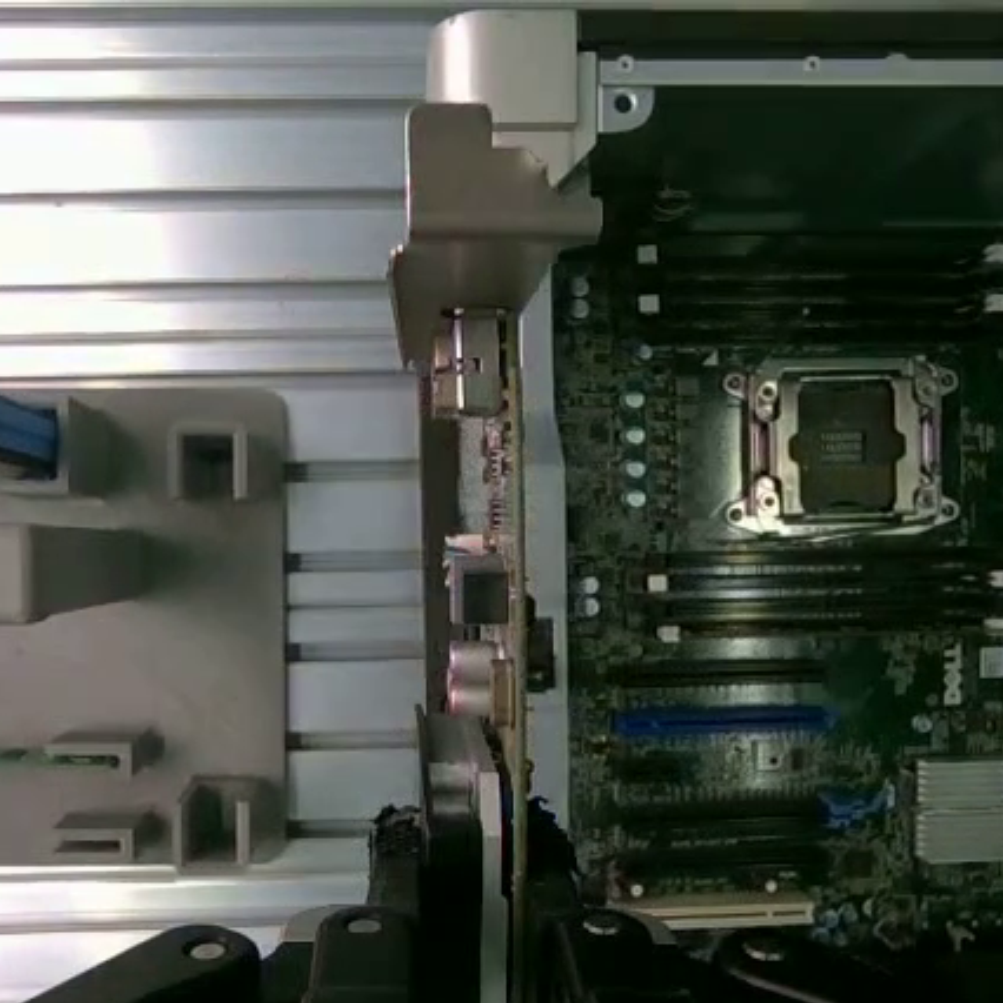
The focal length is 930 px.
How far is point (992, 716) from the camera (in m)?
0.402
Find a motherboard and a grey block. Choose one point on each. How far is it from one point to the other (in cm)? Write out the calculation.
Motherboard: at (874, 542), depth ~ 39.6 cm
Grey block: at (5, 570), depth ~ 26.2 cm
Difference across the image ~ 31.2 cm
Depth difference = 39.6 - 26.2 = 13.4 cm
Total distance = sqrt(difference across the image**2 + depth difference**2) = sqrt(31.2**2 + 13.4**2) = 34.0 cm
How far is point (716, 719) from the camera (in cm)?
39.8
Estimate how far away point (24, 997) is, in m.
0.411
